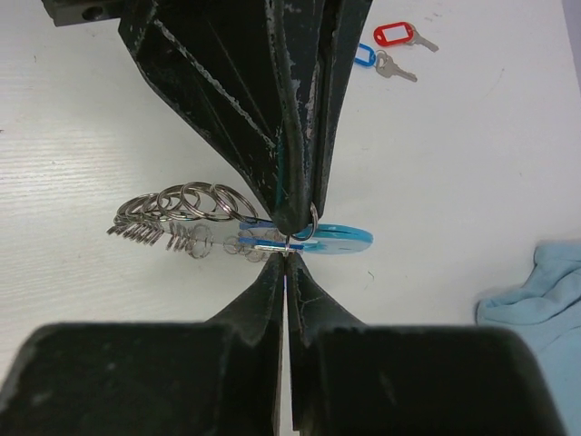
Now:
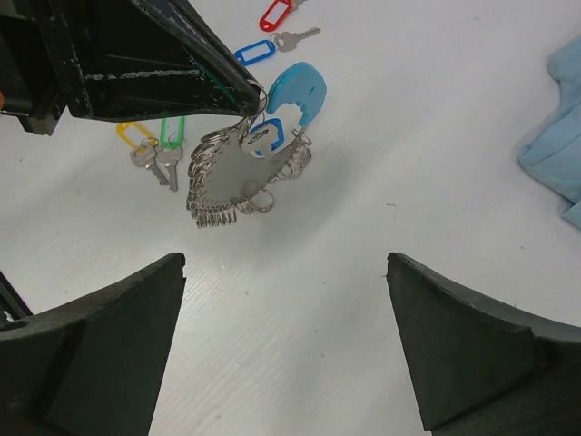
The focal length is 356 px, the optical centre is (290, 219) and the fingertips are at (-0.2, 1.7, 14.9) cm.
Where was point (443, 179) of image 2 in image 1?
[419, 281]
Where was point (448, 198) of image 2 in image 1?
[413, 299]
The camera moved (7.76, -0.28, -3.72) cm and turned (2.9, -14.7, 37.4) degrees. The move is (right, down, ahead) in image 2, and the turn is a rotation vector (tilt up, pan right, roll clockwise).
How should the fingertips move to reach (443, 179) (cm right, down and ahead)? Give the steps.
In image 1: (419, 281)
Lens distortion: small
Corrected for the turn = (419, 281) rotated by (-2.9, 14.7, -37.4) degrees = (550, 172)
Disparity in x = 550 - 443 = 107 px
Pixels from centre = 550 - 290 = 260 px
Depth = (focal length * move right - pixels from centre * move ahead) / disparity = (356 * 7.76 - 260 * (-3.72)) / 107 = (2762.56 - (-967.2)) / 107 = 3729.76 / 107 = 34.9 cm
Right of the camera = (x - centre x) * depth / focal length = (443 - 290) * 34.9 / 356 = 15.0 cm
Down from the camera = (y - centre y) * depth / focal length = (179 - 219) * 34.9 / 356 = -3.9 cm
Offset = (right, down, depth) - fingertips = (15.0, -3.9, 34.9) - (-0.2, 1.7, 14.9) = (15.2, -5.6, 20.0) cm
Is that point where the fingertips would close? no
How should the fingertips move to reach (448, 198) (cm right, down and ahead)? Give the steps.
In image 1: (413, 299)
Lens distortion: small
Corrected for the turn = (413, 299) rotated by (-2.9, 14.7, -37.4) degrees = (558, 192)
Disparity in x = 558 - 448 = 110 px
Pixels from centre = 558 - 290 = 268 px
Depth = (focal length * move right - pixels from centre * move ahead) / disparity = (356 * 7.76 - 268 * (-3.72)) / 110 = (2762.56 - (-996.96)) / 110 = 3759.52 / 110 = 34.2 cm
Right of the camera = (x - centre x) * depth / focal length = (448 - 290) * 34.2 / 356 = 15.2 cm
Down from the camera = (y - centre y) * depth / focal length = (198 - 219) * 34.2 / 356 = -2.0 cm
Offset = (right, down, depth) - fingertips = (15.2, -2.0, 34.2) - (-0.2, 1.7, 14.9) = (15.4, -3.7, 19.3) cm
Is that point where the fingertips would close? no
